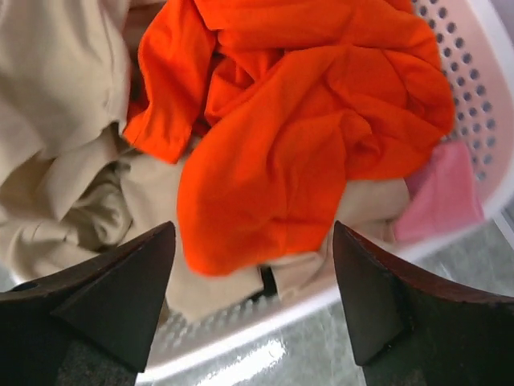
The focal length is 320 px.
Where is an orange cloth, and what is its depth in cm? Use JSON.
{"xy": [318, 94], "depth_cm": 20.5}
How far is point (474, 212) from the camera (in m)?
0.181
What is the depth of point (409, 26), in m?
0.210
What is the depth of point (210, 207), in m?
0.173
